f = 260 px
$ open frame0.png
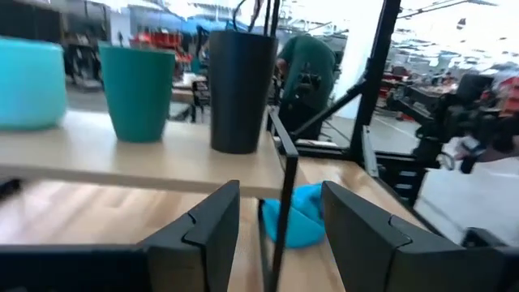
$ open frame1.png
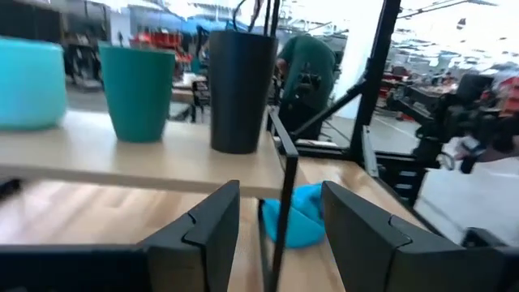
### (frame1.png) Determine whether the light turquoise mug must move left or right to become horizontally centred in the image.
right

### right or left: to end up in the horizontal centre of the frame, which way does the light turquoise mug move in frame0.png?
right

